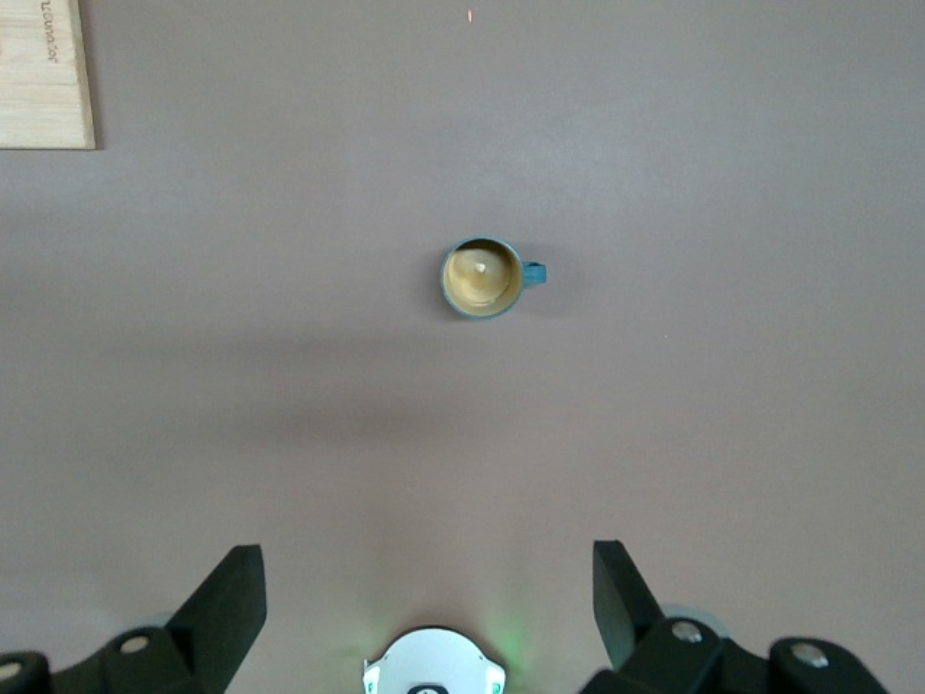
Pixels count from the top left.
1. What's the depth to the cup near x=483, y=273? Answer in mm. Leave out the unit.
631
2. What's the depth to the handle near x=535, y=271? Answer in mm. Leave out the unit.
614
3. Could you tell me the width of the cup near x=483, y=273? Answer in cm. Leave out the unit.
9.0
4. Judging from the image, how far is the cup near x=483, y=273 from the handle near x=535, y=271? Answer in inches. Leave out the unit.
2.3
